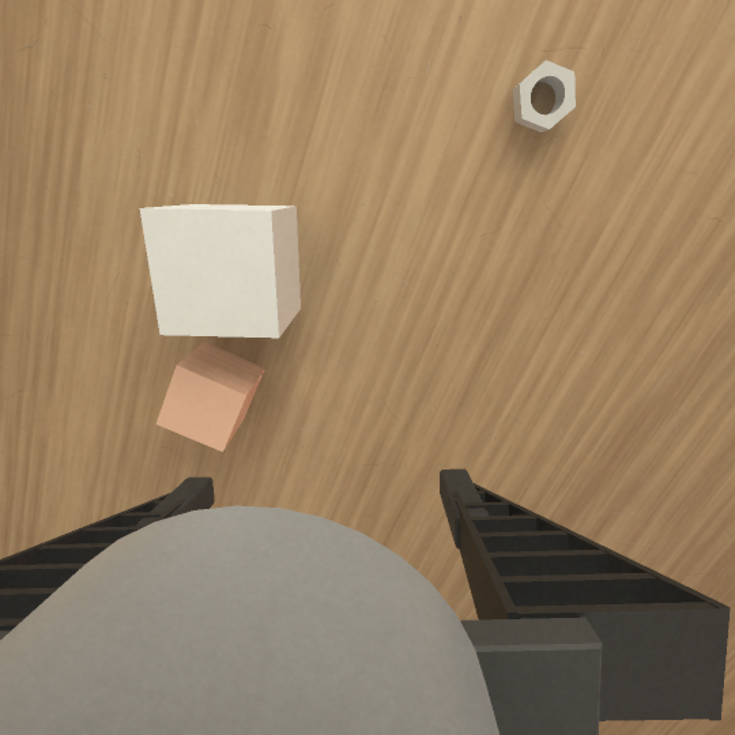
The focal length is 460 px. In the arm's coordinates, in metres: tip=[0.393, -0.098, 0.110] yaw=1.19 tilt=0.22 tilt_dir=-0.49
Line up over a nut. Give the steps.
Nut: at (561, 91)
Spot straight below the gripper: (349, 377)
Gap right in the image ~ 0.086 m
Gap up in the image ~ 0.114 m
Image right, in the arm's axes = (cos(yaw), sin(yaw)) = (cos(1.19), sin(1.19)) = (0.372, 0.928)
Image up, in the arm's axes = (-sin(yaw), cos(yaw)) = (-0.928, 0.372)
Move = gap right * image right + gap up * image up = 0.086 * (0.372, 0.928) + 0.114 * (-0.928, 0.372) = (-0.074, 0.122) m
Goal = tip + move = (0.393, -0.098) + (-0.074, 0.122) = (0.319, 0.024) m
Length of the move = sqrt((-0.074)**2 + 0.122**2) = 0.143 m
Lined up before moving (within 0.02 m)? 0.143 >= 0.02, so no
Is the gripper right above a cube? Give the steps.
Cube: at (210, 395)
Spot straight below the gripper: (349, 377)
Gap right in the image ~ -0.056 m
Gap up in the image ~ 0.007 m (measured in the arm's xy plane; from this camera angle, the point appears below the landing spot)
Image right, in the arm's axes = (cos(yaw), sin(yaw)) = (cos(1.19), sin(1.19)) = (0.372, 0.928)
Image up, in the arm's axes = (-sin(yaw), cos(yaw)) = (-0.928, 0.372)
Move = gap right * image right + gap up * image up = -0.056 * (0.372, 0.928) + 0.007 * (-0.928, 0.372) = (-0.027, -0.049) m
Goal = tip + move = (0.393, -0.098) + (-0.027, -0.049) = (0.366, -0.147) m
Length of the move = sqrt((-0.027)**2 + (-0.049)**2) = 0.056 m
Lined up (within 0.02 m)? 0.056 >= 0.02, so no
